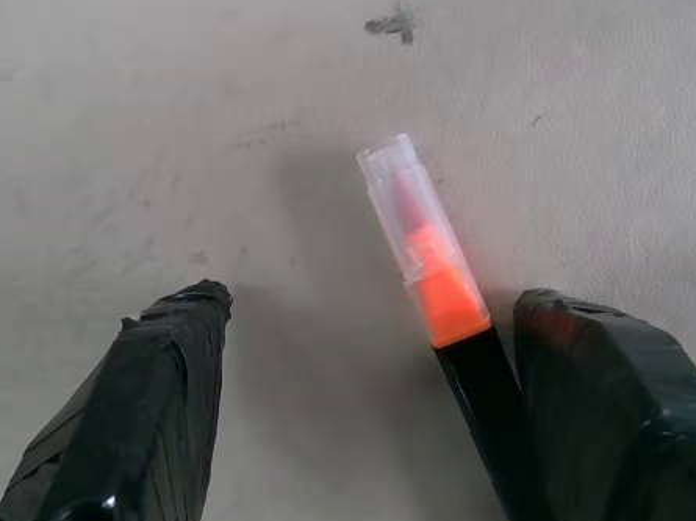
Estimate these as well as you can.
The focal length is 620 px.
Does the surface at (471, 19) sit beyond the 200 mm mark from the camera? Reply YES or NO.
NO
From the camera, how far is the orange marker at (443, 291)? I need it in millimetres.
97 mm
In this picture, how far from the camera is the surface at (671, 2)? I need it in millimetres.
103 mm
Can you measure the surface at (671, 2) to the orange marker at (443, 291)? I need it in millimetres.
61 mm
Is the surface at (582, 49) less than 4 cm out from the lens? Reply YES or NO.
NO
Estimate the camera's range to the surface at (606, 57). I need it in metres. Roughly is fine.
0.10 m
